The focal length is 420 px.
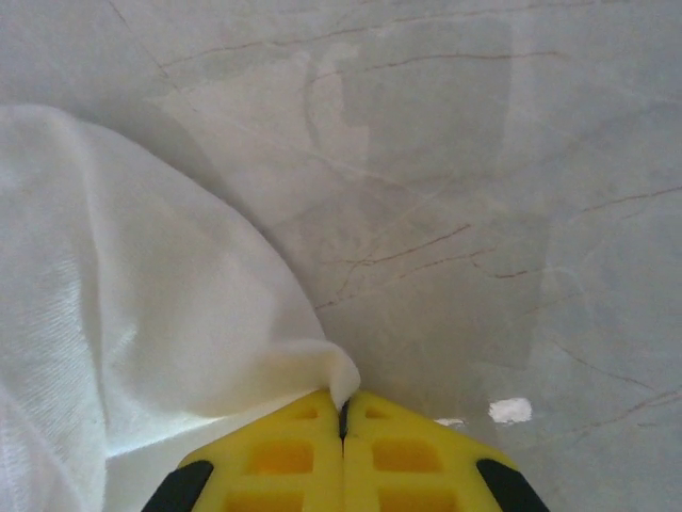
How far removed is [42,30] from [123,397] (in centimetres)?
7.6

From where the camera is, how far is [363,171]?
0.076 metres

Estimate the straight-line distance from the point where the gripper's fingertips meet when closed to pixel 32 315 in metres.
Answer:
0.073

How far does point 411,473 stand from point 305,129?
0.059 m

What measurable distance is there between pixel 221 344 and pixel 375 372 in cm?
3.4

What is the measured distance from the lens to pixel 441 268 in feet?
0.263

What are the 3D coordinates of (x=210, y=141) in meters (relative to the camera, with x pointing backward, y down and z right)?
(-0.079, -0.022, -0.024)

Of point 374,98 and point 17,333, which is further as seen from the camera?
point 17,333

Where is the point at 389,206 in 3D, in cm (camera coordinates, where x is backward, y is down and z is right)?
(-7.8, -0.9, 1.0)

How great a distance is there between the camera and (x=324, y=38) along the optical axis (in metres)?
0.070

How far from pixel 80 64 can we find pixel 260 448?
0.255ft

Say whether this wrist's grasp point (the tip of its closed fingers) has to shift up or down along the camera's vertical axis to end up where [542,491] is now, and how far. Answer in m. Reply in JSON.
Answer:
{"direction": "down", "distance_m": 0.018}

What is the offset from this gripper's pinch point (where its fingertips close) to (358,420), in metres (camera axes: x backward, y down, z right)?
(0.017, -0.005, 0.003)

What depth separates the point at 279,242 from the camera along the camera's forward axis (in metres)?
0.084

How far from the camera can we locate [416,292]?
0.083 meters

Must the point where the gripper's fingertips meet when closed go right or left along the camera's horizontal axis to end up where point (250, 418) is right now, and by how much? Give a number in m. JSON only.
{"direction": "left", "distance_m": 0.020}

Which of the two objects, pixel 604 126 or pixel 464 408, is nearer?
pixel 604 126

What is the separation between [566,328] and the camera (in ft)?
0.263

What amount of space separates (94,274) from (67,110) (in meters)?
0.033

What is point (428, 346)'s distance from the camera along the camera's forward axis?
8.6 cm

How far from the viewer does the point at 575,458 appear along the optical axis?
9.0cm

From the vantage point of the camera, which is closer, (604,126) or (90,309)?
(604,126)

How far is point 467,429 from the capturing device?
9.2 cm

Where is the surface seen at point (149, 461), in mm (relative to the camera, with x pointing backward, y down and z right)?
(-103, 50, -46)

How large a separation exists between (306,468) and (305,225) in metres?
0.043
